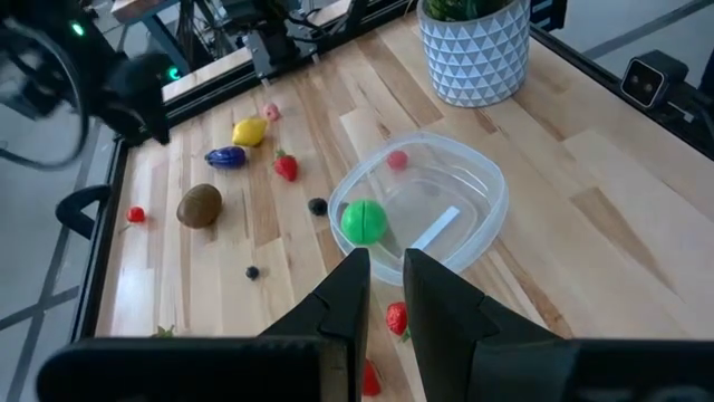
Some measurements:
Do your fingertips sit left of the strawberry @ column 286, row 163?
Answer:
No.
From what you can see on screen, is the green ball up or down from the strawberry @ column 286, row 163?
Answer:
Down.
